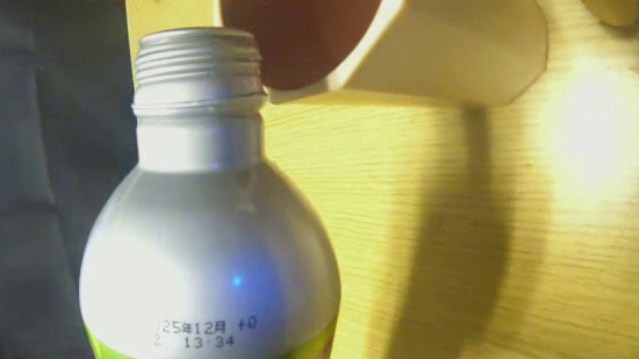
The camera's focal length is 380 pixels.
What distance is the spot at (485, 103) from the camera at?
16.9 cm
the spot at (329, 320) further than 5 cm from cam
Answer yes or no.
yes
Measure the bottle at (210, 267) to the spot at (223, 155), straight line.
2.7 cm
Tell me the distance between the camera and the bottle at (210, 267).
6.7 cm
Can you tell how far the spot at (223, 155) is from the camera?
7.7 cm
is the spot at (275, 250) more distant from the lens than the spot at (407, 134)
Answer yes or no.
no
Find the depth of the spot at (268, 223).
7.7 cm
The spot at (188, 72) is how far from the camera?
7.2 cm
